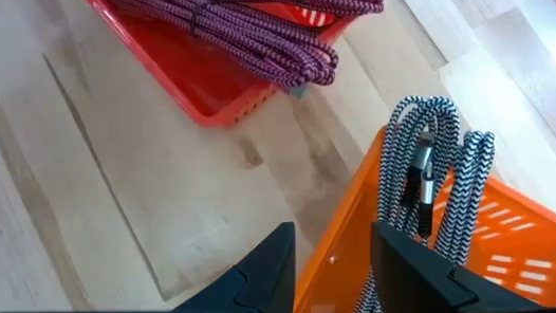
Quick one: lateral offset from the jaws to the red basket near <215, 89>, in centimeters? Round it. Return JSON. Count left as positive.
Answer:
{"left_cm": 7}
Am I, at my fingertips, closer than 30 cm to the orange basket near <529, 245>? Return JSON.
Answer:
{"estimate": true}
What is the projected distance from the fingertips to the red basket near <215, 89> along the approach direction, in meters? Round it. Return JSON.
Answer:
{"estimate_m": 0.12}
